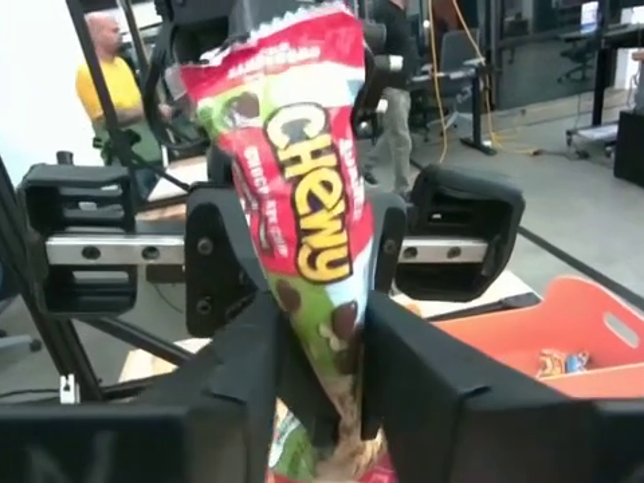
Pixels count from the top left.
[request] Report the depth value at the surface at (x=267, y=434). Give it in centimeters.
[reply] 8.5 cm
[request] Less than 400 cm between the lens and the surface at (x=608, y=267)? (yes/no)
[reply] Yes
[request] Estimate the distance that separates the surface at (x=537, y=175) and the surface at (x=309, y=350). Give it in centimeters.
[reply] 408.9 cm
